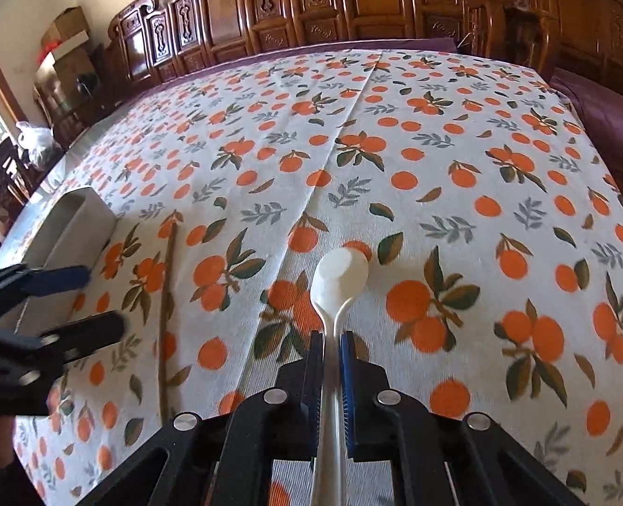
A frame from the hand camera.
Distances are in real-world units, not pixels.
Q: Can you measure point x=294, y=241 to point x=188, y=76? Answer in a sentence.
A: A straight line from point x=294, y=241 to point x=188, y=76 would be 1.477 meters long.
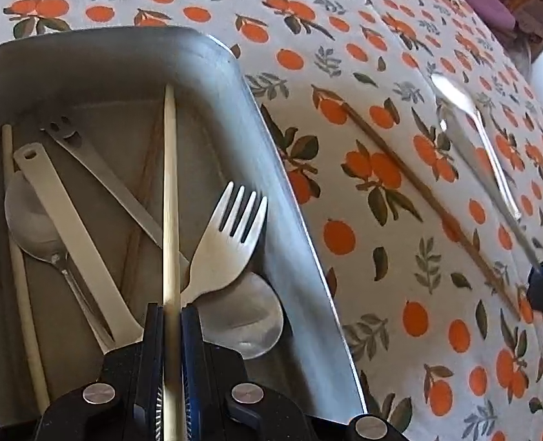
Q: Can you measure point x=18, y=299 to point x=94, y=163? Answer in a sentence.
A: A straight line from point x=18, y=299 to point x=94, y=163 would be 0.076 meters long.
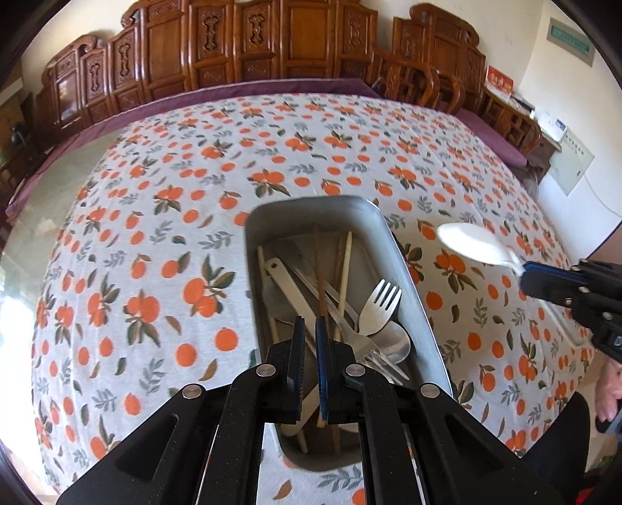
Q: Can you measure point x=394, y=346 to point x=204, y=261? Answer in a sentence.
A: A straight line from point x=394, y=346 to point x=204, y=261 would be 0.199 meters long.
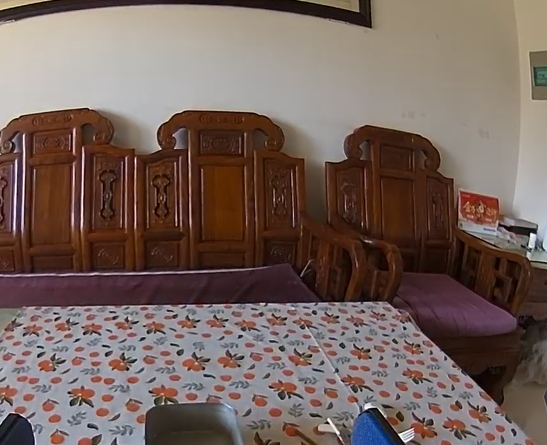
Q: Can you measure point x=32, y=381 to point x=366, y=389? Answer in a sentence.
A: A straight line from point x=32, y=381 to point x=366, y=389 would be 0.605 meters long.
